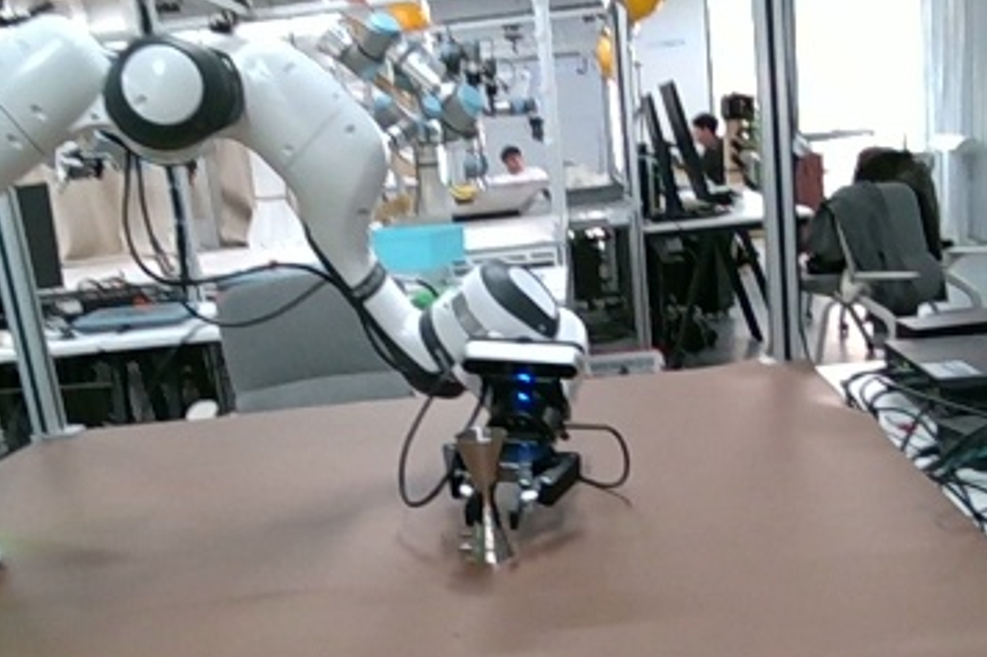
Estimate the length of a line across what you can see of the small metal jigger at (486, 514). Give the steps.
True size ≈ 12.3 cm
Edges: (479, 427), (490, 563)
Apparent size = √((490 − 479)² + (563 − 427)²) = 136 px
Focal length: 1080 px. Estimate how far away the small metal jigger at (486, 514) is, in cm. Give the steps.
Depth = focal length × true size / apparent size = 1080 × 12.3 / 136 = 97.7 cm
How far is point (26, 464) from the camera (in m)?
1.52
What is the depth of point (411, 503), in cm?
116.9
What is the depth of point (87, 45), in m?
0.98
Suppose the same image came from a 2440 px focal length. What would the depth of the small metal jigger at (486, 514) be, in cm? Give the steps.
Depth = focal length × true size / apparent size = 2440 × 12.3 / 136 = 220.7 cm
